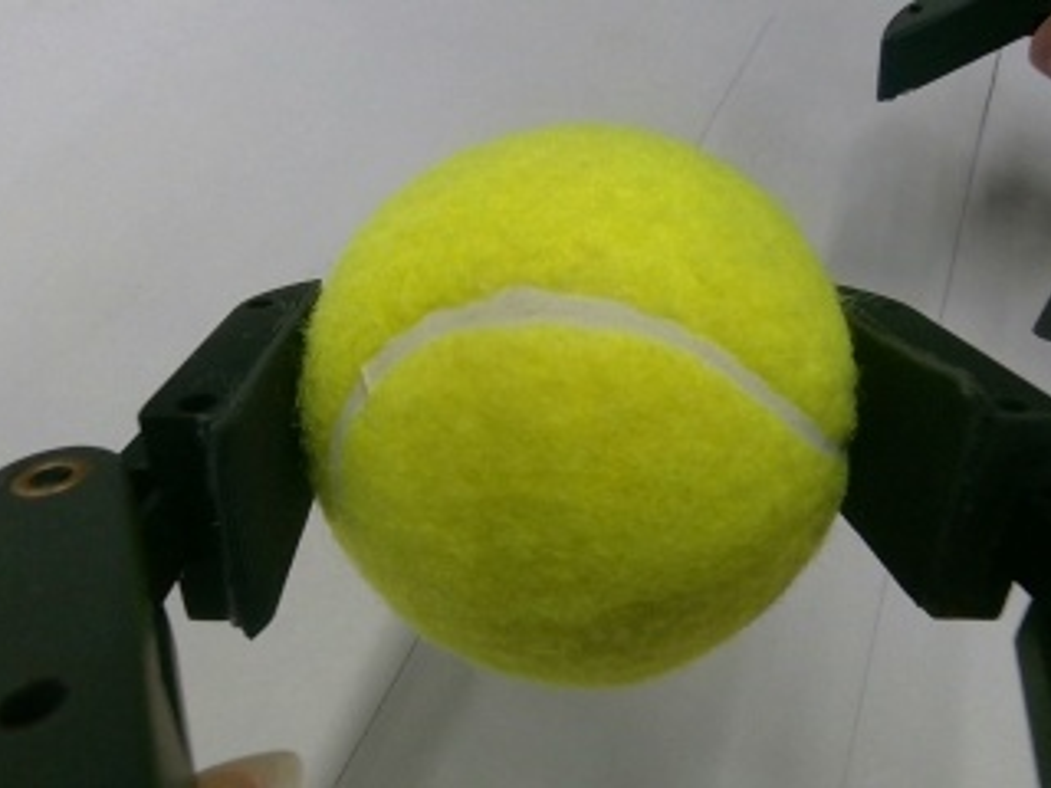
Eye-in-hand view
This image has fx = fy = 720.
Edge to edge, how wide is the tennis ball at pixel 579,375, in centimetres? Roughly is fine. Something like 5 centimetres.
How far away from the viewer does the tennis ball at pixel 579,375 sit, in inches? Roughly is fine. About 2 inches from the camera.
